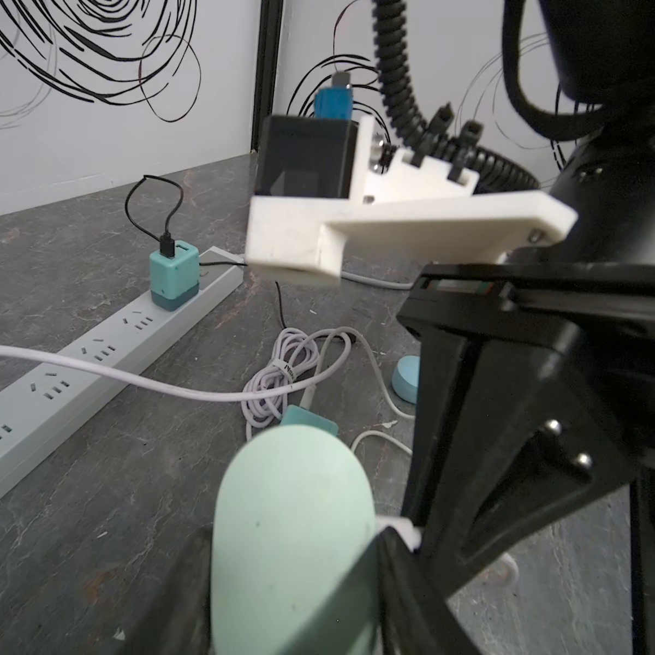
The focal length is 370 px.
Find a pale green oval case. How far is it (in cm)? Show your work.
Location: (295, 563)
Edge pixels: (212, 540), (371, 540)
Apparent size = 371 - 212 = 159 px
Physical size ≈ 3.7 cm
Distance = focal length * physical size / apparent size = 370 * 3.7 / 159 = 8.6 cm
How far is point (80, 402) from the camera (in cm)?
26.4
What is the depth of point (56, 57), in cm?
47.3
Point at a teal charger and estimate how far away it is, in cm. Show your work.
Location: (174, 271)
Edge pixels: (174, 242), (174, 309)
Apparent size = 309 - 242 = 67 px
Physical size ≈ 5.7 cm
Distance = focal length * physical size / apparent size = 370 * 5.7 / 67 = 31.5 cm
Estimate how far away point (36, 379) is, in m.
0.26
